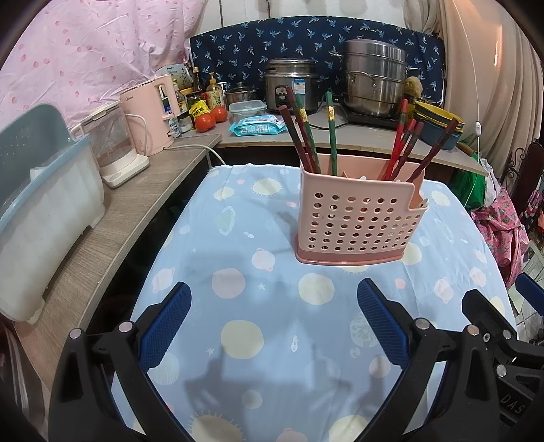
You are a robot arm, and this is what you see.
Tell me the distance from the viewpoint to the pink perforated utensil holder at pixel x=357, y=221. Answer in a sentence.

From where the picture was taken, the pink perforated utensil holder at pixel x=357, y=221 is about 0.244 metres away.

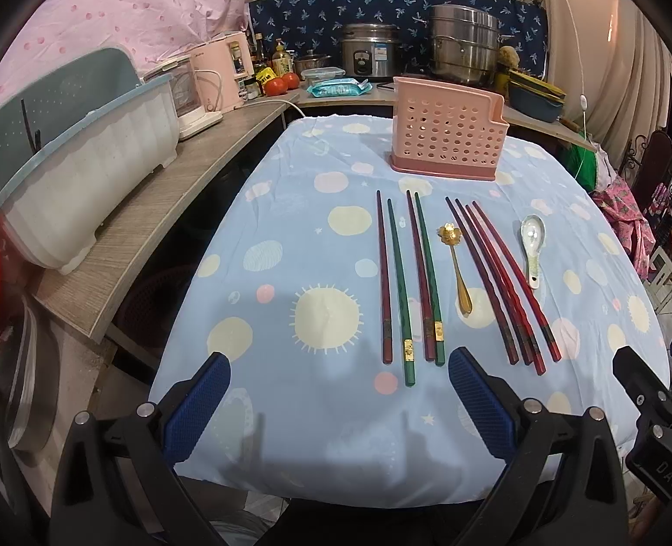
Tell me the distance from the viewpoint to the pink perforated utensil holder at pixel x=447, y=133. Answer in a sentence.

From where the picture was taken, the pink perforated utensil holder at pixel x=447, y=133 is about 0.328 metres away.

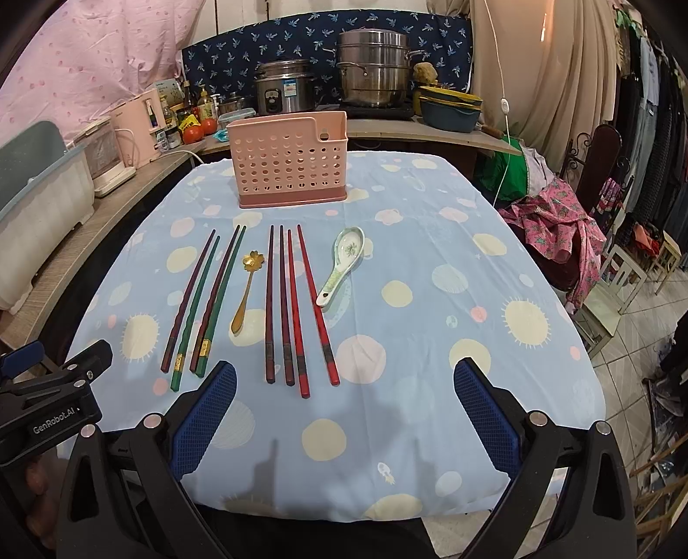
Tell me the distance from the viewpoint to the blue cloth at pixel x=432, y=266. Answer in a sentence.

From where the picture was taken, the blue cloth at pixel x=432, y=266 is about 0.316 metres away.

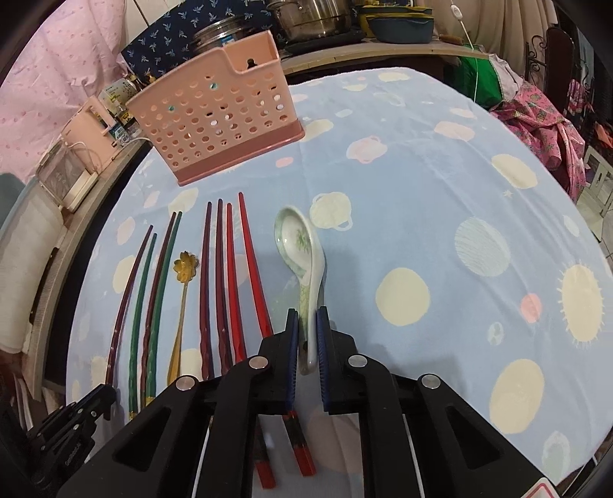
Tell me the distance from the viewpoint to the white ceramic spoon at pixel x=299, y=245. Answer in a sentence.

From where the picture was taken, the white ceramic spoon at pixel x=299, y=245 is about 0.155 metres away.

